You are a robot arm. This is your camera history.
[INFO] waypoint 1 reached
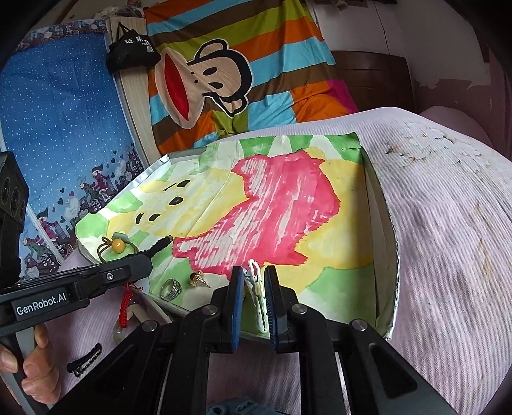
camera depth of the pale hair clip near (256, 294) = 12.8 centimetres
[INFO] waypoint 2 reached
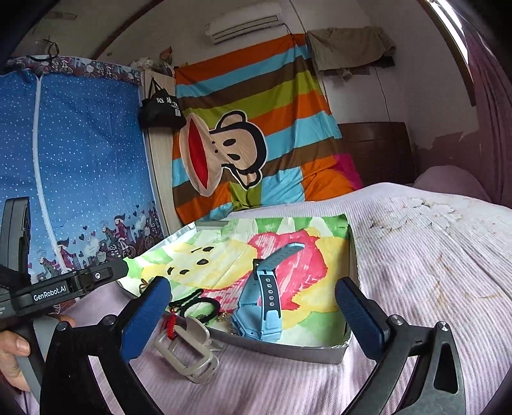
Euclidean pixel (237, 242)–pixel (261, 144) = 118.8 centimetres
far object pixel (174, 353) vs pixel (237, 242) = pixel (237, 242)
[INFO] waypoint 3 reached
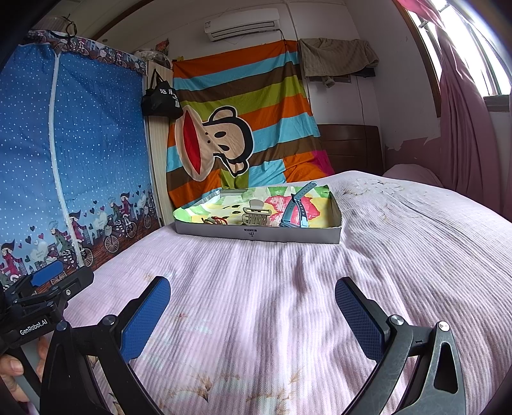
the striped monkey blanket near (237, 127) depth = 155.3 centimetres
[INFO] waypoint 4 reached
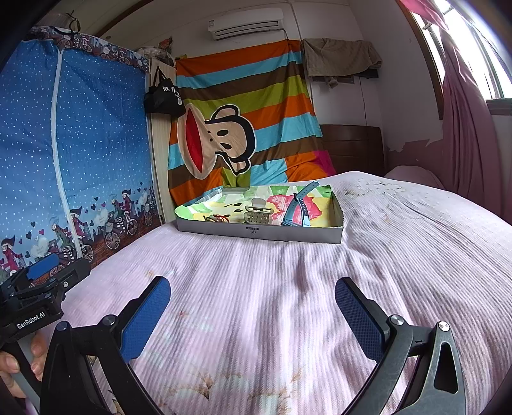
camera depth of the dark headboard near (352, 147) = 153.3 centimetres
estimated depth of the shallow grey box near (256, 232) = 35.7 centimetres
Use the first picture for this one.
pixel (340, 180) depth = 20.8 centimetres
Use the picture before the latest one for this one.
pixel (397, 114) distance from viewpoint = 110.9 centimetres
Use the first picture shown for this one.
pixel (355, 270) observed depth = 13.2 centimetres
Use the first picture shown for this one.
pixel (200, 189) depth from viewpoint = 27.0 centimetres
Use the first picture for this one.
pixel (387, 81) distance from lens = 88.2 centimetres
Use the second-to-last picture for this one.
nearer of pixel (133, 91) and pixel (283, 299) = pixel (283, 299)
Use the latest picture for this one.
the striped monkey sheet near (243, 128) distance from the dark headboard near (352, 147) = 99.4 centimetres
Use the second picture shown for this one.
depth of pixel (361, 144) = 127.9 centimetres
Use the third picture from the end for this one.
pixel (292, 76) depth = 125.6 centimetres
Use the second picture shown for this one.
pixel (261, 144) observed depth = 138.9 centimetres
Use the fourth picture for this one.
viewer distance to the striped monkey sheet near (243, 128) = 155.0 centimetres
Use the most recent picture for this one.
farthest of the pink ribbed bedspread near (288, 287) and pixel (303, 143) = pixel (303, 143)
